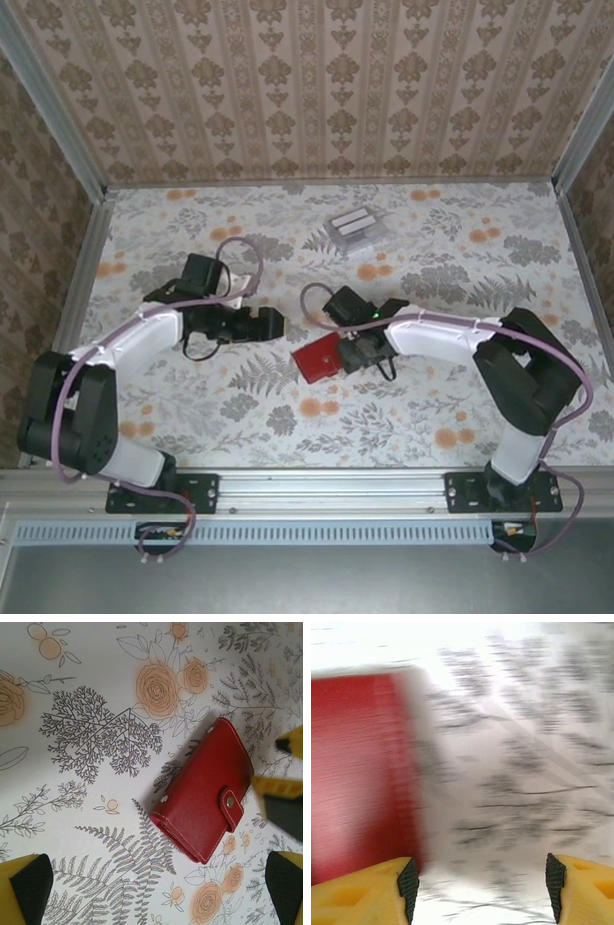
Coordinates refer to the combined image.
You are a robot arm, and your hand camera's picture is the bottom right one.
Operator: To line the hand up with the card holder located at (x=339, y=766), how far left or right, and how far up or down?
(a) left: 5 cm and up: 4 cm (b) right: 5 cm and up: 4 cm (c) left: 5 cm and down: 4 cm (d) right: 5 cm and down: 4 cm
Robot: a
